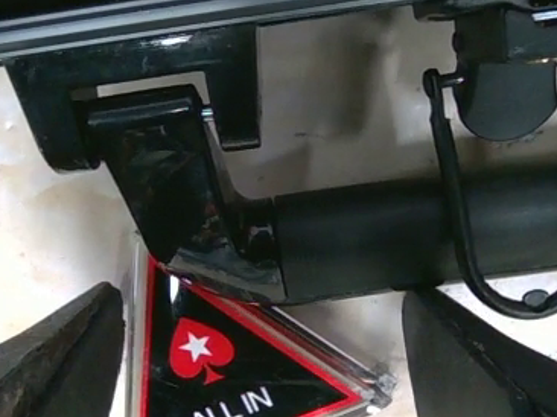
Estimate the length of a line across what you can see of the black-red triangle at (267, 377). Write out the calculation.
Real size: about 4.6 cm
Edge pixels: (141, 372), (342, 381)
Size in pixels = sqrt((342 - 141)^2 + (381 - 372)^2) = 201 px
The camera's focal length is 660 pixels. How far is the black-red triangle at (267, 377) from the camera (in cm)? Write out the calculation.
Depth = focal length * real size / size in pixels = 660 * 4.6 / 201 = 15.1 cm
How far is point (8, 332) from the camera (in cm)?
15.6
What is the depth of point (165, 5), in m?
0.087
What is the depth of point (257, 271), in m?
0.129
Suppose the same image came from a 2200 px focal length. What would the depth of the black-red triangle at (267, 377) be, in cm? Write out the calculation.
Depth = focal length * real size / size in pixels = 2200 * 4.6 / 201 = 50.3 cm
